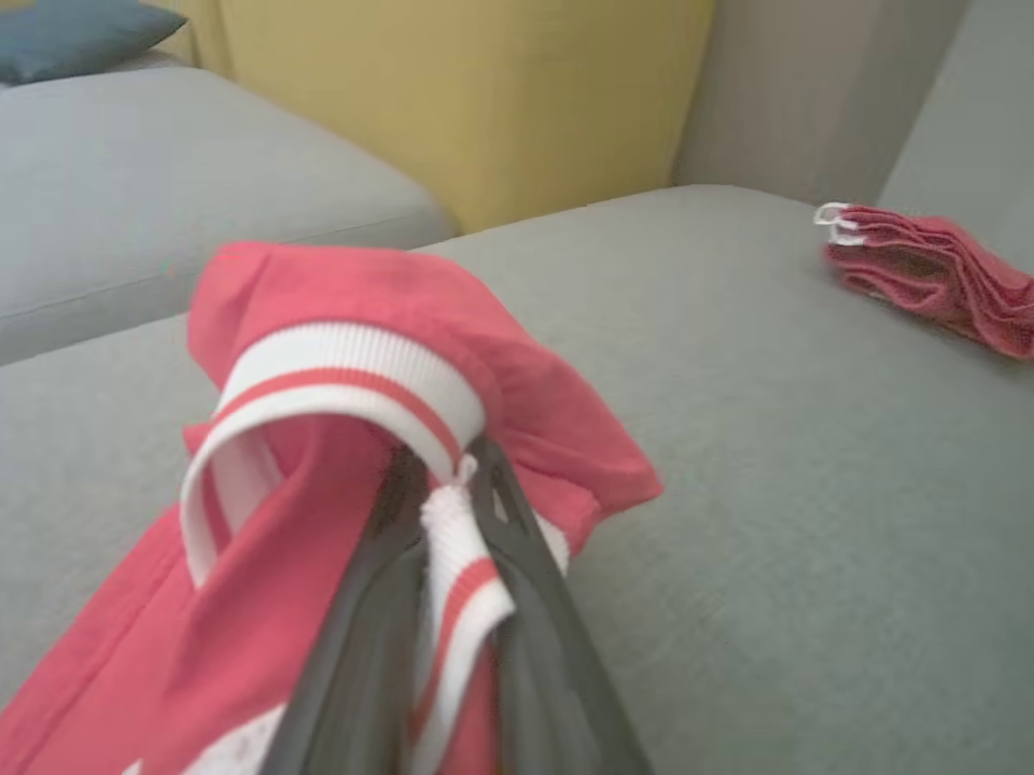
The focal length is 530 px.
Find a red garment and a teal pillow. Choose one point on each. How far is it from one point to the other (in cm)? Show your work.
Red garment: at (906, 259), depth: about 33.7 cm
Teal pillow: at (58, 39), depth: about 117.1 cm
Offset in the image plane: about 143.7 cm
Depth offset = 117.1 - 33.7 = 83.4 cm
Straight-line distance = sqrt(offset in the image plane^2 + depth offset^2) = sqrt(143.7^2 + 83.4^2) = 166.1 cm
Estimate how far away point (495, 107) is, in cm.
57.5
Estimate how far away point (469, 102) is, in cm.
60.0
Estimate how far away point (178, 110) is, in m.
0.863
